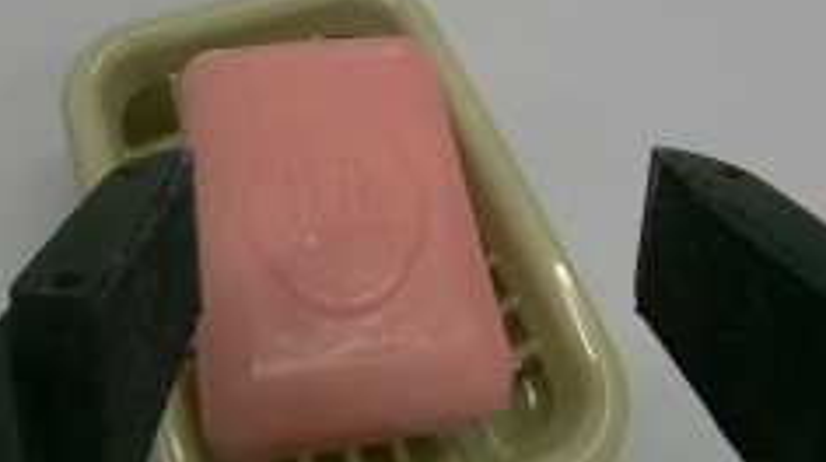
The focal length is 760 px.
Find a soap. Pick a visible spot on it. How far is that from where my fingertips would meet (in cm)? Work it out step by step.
Where the fingertips would meet: pixel (404, 208), depth ~ 11.4 cm
Soap: pixel (341, 239), depth ~ 12.9 cm
Forward = object depth - fingertip depth = 12.9 - 11.4 = 1.5 cm
Right of the fingertips ~ -0.9 cm
Down from the fingertips ~ 0.6 cm
Distance = sqrt(forward**2 + right**2 + down**2) = sqrt(1.5**2 + (-0.9)**2 + 0.6**2) = 1.8 cm
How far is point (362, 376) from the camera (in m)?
0.12
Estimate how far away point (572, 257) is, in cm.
18.3
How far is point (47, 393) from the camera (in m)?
0.07
